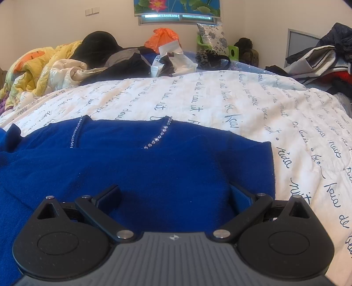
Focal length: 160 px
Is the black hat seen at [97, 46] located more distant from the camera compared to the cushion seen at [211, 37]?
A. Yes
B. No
B. No
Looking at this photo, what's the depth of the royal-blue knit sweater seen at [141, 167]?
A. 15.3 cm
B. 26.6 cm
A. 15.3 cm
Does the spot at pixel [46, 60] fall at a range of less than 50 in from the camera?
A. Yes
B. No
A. Yes
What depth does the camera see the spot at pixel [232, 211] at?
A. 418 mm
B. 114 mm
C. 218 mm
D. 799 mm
B. 114 mm
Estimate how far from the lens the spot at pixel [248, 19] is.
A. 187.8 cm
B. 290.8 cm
A. 187.8 cm
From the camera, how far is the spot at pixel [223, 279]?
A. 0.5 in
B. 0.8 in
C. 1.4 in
C. 1.4 in
